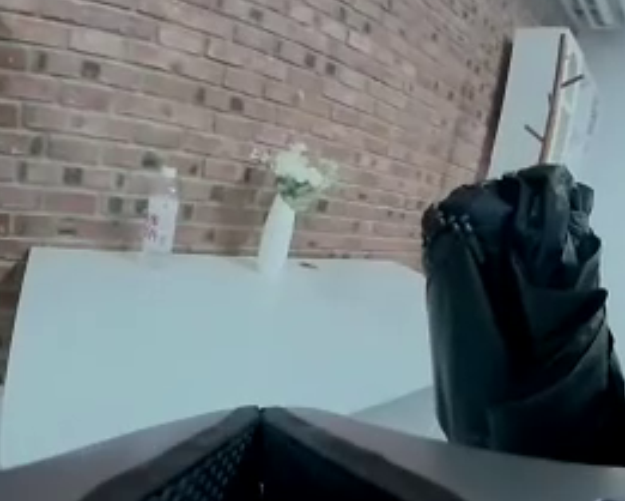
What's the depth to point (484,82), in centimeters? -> The camera is 152.6 centimeters from point (484,82).
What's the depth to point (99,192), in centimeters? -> The camera is 70.4 centimeters from point (99,192).
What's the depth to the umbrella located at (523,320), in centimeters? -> The camera is 11.4 centimeters from the umbrella located at (523,320).
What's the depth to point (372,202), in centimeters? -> The camera is 128.4 centimeters from point (372,202).
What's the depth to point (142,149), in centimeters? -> The camera is 73.5 centimeters from point (142,149).
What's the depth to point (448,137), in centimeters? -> The camera is 146.3 centimeters from point (448,137).
